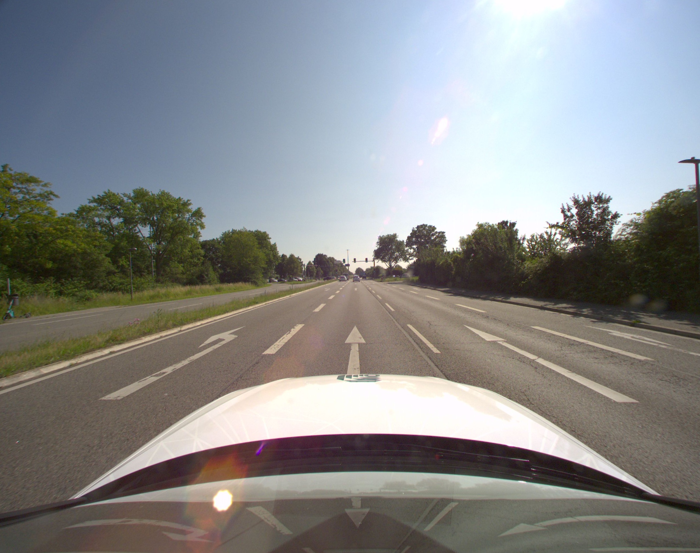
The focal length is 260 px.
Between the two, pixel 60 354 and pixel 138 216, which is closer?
pixel 60 354

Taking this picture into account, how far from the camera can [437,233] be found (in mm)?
54893

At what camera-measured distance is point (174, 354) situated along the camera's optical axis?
5296 millimetres

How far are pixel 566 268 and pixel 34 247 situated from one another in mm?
43998

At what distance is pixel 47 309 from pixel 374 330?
23402 mm

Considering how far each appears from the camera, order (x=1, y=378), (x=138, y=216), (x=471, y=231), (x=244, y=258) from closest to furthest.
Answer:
(x=1, y=378) → (x=471, y=231) → (x=138, y=216) → (x=244, y=258)

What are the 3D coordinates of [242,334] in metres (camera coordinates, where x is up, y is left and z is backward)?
(-1.56, 3.01, -7.02)

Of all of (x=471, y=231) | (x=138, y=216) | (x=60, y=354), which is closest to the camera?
(x=60, y=354)

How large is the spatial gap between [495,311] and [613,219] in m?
8.18

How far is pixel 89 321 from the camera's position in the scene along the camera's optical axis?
11.8 meters

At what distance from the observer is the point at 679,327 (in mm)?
7053

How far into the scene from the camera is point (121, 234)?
35.6 meters

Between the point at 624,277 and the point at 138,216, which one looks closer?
the point at 624,277

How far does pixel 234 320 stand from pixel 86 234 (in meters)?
30.4

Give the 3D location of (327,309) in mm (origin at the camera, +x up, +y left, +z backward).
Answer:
(-1558, 1262, -12178)

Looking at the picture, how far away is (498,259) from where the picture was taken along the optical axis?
67.1 feet

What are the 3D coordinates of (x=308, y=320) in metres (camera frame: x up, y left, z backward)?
(-1.55, 1.60, -9.02)

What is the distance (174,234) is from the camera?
44157 millimetres

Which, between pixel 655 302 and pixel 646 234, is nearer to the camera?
pixel 655 302

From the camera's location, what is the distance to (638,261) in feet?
34.9

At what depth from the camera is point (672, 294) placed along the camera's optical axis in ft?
30.2

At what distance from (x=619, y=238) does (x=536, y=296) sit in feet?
15.4

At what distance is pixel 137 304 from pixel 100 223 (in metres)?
22.9
